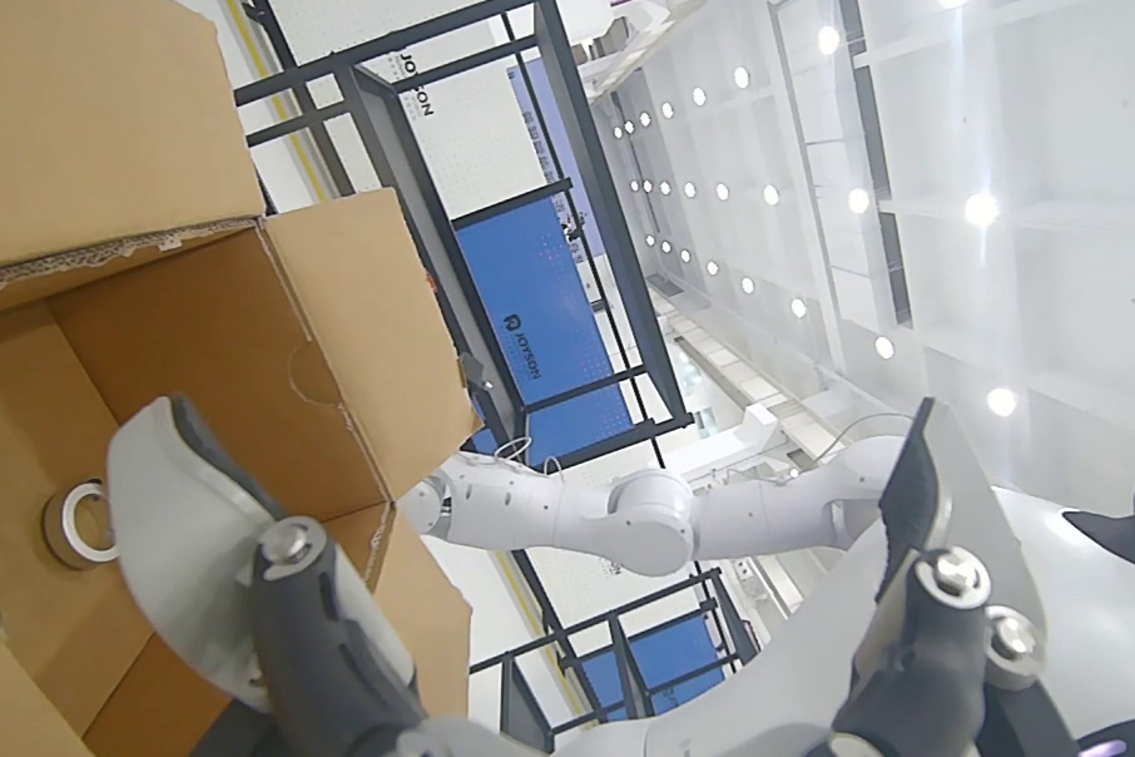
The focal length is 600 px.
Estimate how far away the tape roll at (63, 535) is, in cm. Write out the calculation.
True size: about 4.6 cm
Opposite edges: (69, 491), (86, 568)
Size in pixels = sqrt((86 - 69)^2 + (568 - 491)^2) = 79 px
Depth = focal length * true size / size in pixels = 600 * 4.6 / 79 = 34.9 cm
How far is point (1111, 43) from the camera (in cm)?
364.6
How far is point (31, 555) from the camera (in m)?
0.310
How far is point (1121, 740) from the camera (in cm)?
33.7
